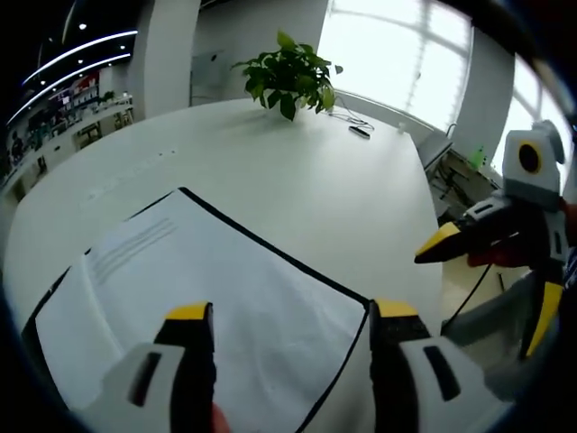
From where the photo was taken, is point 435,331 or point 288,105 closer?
point 435,331

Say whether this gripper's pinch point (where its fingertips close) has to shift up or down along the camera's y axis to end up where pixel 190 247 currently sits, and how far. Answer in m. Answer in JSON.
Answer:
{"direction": "up", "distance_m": 0.024}

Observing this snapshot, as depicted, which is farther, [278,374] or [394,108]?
[394,108]

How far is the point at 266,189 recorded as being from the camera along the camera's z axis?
12.06 inches

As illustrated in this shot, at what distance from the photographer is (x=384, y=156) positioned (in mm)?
573

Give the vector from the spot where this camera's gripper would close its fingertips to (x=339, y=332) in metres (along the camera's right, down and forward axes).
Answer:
(0.039, 0.042, 0.024)

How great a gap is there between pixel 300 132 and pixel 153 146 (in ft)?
1.525

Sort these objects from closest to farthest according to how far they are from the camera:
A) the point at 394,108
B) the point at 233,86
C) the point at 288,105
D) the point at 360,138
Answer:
the point at 288,105 < the point at 360,138 < the point at 394,108 < the point at 233,86

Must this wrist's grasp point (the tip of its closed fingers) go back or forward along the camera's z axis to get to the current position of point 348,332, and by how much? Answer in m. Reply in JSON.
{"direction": "forward", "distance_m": 0.023}

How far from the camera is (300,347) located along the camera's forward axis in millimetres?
128

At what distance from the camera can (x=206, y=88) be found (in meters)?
2.418

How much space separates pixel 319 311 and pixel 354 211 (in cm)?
19.1

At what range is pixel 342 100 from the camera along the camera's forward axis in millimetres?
1861

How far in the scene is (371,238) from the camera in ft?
0.847

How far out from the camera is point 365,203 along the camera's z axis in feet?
1.065

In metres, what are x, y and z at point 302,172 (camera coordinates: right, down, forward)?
(0.023, -0.087, 0.370)

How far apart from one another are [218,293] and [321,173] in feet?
0.996

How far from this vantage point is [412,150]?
31.84 inches

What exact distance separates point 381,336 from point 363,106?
231.1 centimetres

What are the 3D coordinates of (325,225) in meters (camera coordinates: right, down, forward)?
(0.050, 0.012, 0.265)

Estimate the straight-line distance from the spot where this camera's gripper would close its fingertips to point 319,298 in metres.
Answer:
0.058

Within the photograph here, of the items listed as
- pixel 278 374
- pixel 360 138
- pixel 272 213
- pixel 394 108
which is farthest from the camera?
pixel 394 108

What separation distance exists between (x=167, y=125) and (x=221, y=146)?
0.367 m

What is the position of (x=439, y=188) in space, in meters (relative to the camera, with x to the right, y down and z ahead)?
(1.652, -0.318, 1.620)

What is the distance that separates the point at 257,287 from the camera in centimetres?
16.8

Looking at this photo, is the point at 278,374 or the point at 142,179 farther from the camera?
the point at 142,179

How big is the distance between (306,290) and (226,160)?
31.1 centimetres
